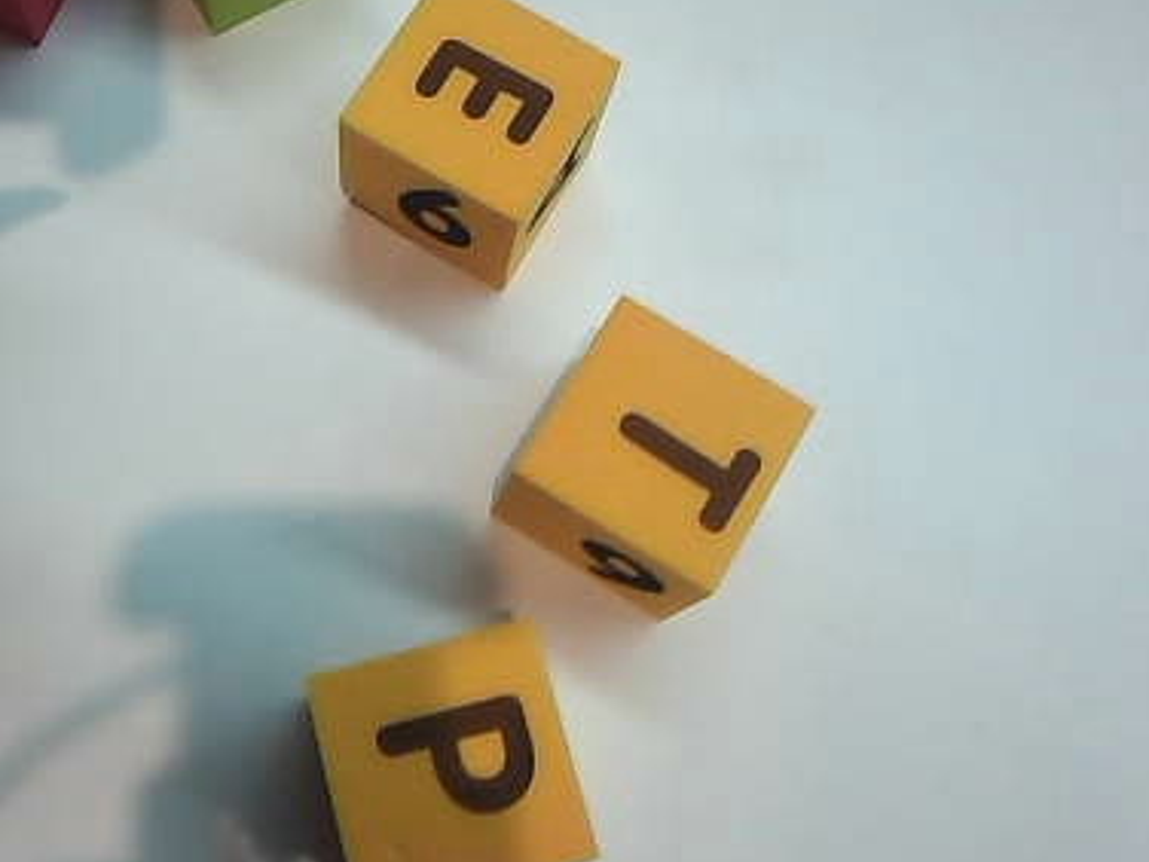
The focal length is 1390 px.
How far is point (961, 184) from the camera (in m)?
0.385
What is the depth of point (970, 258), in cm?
37.9
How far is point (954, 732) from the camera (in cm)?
34.2
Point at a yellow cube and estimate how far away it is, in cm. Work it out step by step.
Position in the image: (472, 120)
Edge pixels: (404, 231), (537, 15)
Apparent size = √((537 - 404)² + (231 - 15)²) = 254 px
Actual size ≈ 6.4 cm
Depth = focal length × actual size / apparent size = 1390 × 6.4 / 254 = 35.0 cm
